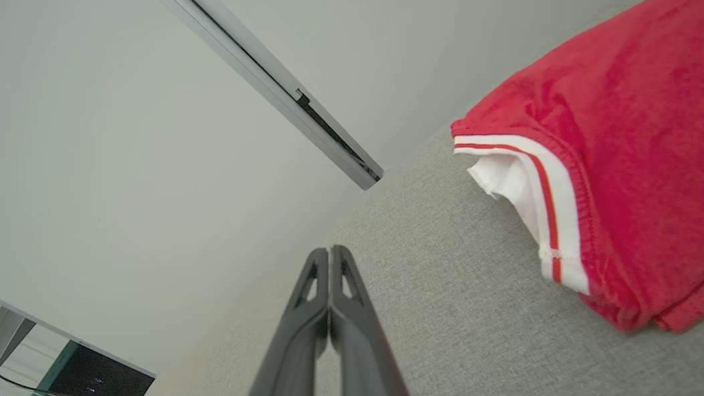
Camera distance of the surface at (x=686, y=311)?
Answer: 13.7 cm
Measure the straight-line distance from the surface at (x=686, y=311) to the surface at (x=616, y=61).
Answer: 12.5 cm
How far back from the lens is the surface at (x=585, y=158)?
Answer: 16.9 cm
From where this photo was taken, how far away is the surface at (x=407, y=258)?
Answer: 28.4 cm
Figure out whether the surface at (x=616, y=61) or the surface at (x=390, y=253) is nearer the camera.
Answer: the surface at (x=616, y=61)
